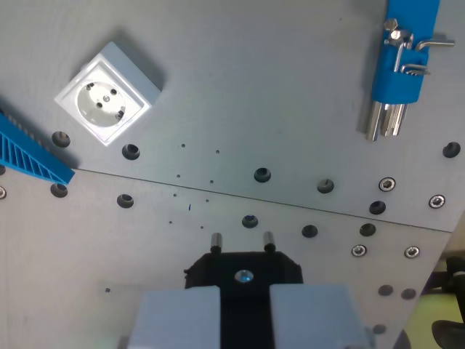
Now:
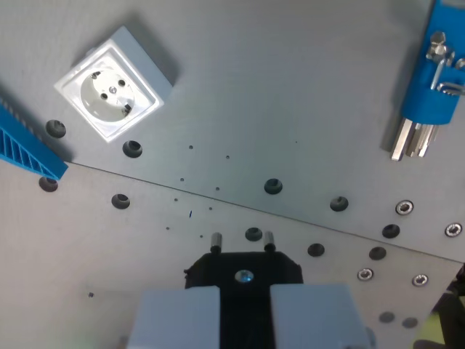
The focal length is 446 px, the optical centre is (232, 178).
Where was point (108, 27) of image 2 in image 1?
[98, 43]
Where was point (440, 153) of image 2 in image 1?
[414, 130]
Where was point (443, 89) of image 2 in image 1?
[406, 71]
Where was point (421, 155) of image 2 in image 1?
[394, 134]
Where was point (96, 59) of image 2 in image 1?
[88, 72]
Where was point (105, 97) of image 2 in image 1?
[100, 105]
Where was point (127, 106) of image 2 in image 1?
[120, 112]
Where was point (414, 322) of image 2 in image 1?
[412, 293]
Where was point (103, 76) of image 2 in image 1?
[97, 87]
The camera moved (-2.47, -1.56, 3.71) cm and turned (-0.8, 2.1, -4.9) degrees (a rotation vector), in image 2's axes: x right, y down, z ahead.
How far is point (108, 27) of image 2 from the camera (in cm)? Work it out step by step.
Same point in image 1: (98, 43)
Lens distortion: small
Without the rotation = (98, 43) rotated by (0.8, -2.1, 4.9) degrees = (92, 23)
Disparity in x = 92 - 108 = -16 px
Pixels from centre = 92 - 232 = -140 px
Depth = (focal length * move right - pixels from centre * move ahead) / disparity = (446 * (-2.47) - (-140) * 3.71) / (-16) = (-1101.62 - (-519.4)) / (-16) = -582.22 / (-16) = 36.4 cm
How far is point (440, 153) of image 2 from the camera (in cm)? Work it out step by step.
Same point in image 1: (414, 130)
Lens distortion: small
Without the rotation = (414, 130) rotated by (0.8, -2.1, 4.9) degrees = (399, 139)
Disparity in x = 399 - 440 = -41 px
Pixels from centre = 399 - 232 = 167 px
Depth = (focal length * move right - pixels from centre * move ahead) / disparity = (446 * (-2.47) - 167 * 3.71) / (-41) = (-1101.62 - 619.57) / (-41) = -1721.19 / (-41) = 42.0 cm
